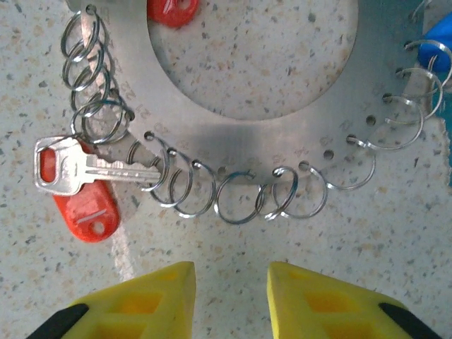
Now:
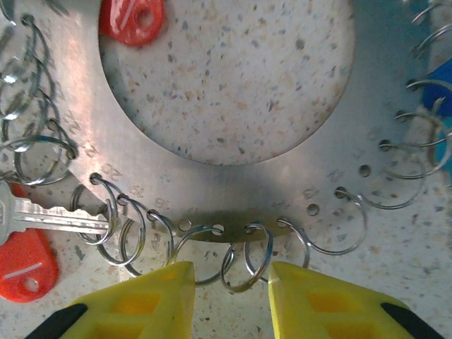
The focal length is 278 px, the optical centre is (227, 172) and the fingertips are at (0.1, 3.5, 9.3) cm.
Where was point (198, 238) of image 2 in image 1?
[234, 183]
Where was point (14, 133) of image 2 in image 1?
[80, 103]
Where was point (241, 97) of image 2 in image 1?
[264, 65]
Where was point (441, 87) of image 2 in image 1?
[433, 45]
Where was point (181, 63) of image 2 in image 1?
[213, 39]
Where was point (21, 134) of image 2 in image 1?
[87, 103]
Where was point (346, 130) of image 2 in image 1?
[353, 87]
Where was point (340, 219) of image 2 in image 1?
[352, 162]
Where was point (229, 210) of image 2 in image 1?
[258, 158]
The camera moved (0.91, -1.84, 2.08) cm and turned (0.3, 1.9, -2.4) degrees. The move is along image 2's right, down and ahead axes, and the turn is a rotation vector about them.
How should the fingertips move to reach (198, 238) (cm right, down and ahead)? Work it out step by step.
Same point in image 1: (234, 183)
Lens distortion: small
Without the rotation = (234, 183) rotated by (-0.3, -1.9, 2.4) degrees = (224, 185)
Shift in y = 185 - 238 = -53 px
Pixels from centre = 185 - 172 = 13 px
Depth = (focal length · move down - pixels from centre · move ahead) / shift = (278 · (-1.84) - 13 · 2.08) / (-53) = (-511.52 - 27.04) / (-53) = -538.56 / (-53) = 10.2 cm
Right of the camera = (x - centre x) · depth / focal length = (198 - 227) · 10.2 / 278 = -1.1 cm
Down from the camera = (y - centre y) · depth / focal length = (238 - 172) · 10.2 / 278 = 2.4 cm
From the fingertips = (right, down, depth) - fingertips = (-1.1, 2.4, 10.2) - (0.1, 3.5, 9.3) = (-1.2, -1.1, 0.9) cm
Between the fingers? maybe
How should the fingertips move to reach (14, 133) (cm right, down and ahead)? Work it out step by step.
Same point in image 1: (80, 103)
Lens distortion: small
Without the rotation = (80, 103) rotated by (-0.3, -1.9, 2.4) degrees = (71, 97)
Shift in x = 71 - 14 = 57 px
Pixels from centre = 71 - 227 = -156 px
Depth = (focal length · move right - pixels from centre · move ahead) / shift = (278 · 0.91 - (-156) · 2.08) / 57 = (252.98 - (-324.48)) / 57 = 577.46 / 57 = 10.1 cm
Right of the camera ≈ -7.9 cm
Down from the camera ≈ -1.4 cm
From the fingertips = (right, down, depth) - fingertips = (-7.9, -1.4, 10.1) - (0.1, 3.5, 9.3) = (-8.0, -4.9, 0.8) cm
Between the fingers? no
